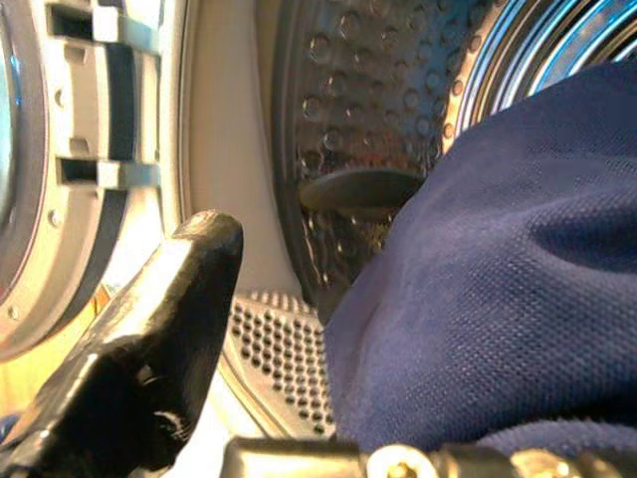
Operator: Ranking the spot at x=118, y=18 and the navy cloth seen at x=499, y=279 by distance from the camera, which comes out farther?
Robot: the spot at x=118, y=18
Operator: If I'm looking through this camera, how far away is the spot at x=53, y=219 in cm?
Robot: 23.3 cm
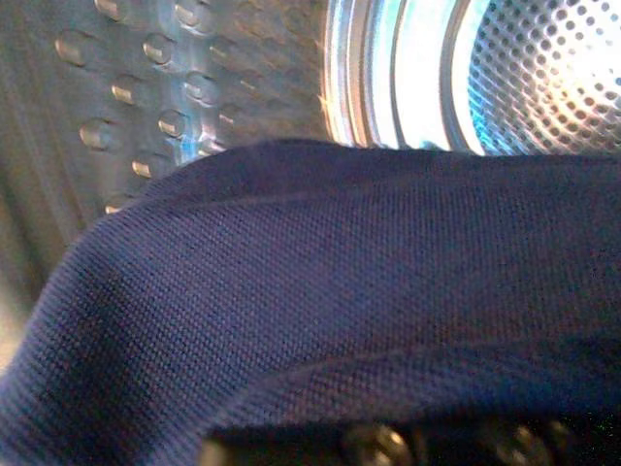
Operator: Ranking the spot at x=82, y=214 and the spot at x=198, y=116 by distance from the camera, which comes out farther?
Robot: the spot at x=198, y=116
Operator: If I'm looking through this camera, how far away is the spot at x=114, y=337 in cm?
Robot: 6.7 cm
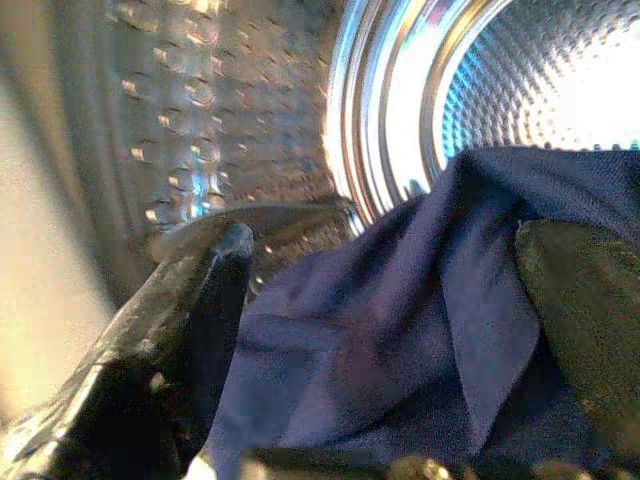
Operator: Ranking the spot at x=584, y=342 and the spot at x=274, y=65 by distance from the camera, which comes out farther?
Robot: the spot at x=274, y=65
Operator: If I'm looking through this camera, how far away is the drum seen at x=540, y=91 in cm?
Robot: 45.5 cm
